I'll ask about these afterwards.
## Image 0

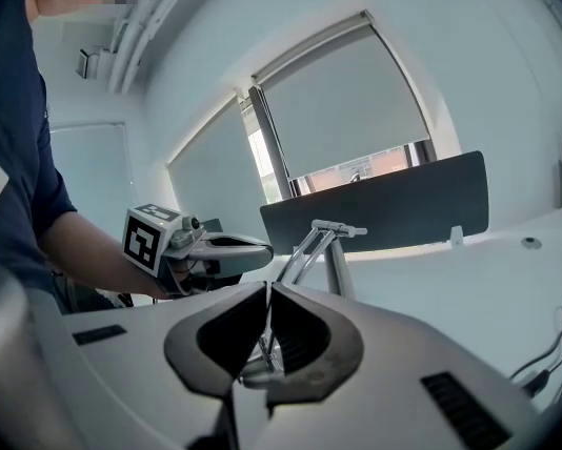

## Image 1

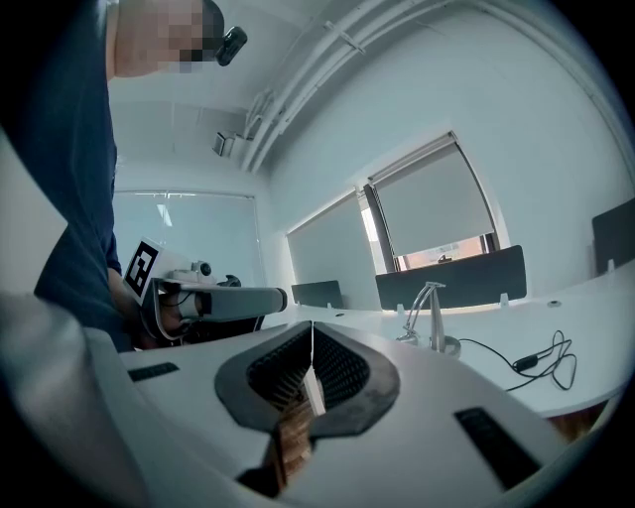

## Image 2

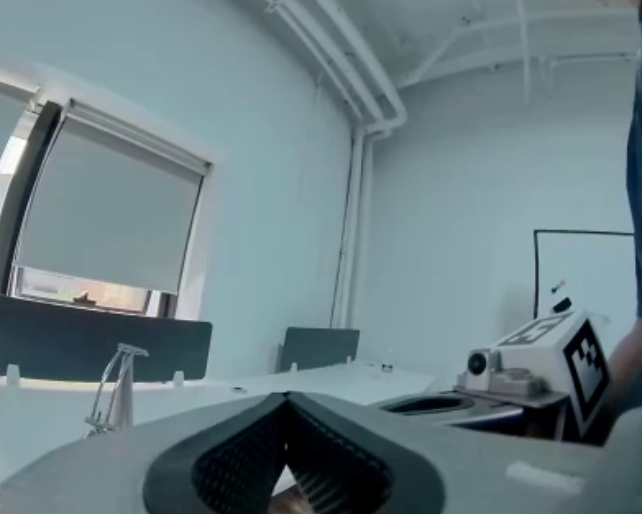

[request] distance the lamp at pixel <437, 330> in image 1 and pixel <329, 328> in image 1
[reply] 483 mm.
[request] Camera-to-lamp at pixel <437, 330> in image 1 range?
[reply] 358 mm.
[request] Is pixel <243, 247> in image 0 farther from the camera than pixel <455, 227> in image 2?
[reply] Nope.
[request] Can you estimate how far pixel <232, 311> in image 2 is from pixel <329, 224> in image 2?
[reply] 960 mm.
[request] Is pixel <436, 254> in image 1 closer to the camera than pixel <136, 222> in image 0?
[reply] Nope.
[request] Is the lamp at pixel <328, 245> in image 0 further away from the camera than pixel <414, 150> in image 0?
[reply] Nope.
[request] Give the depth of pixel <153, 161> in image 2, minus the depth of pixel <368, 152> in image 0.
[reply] 334 mm.
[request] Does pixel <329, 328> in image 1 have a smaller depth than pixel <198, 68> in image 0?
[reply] Yep.
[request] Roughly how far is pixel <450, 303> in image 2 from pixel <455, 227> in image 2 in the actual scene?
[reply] 549 mm.
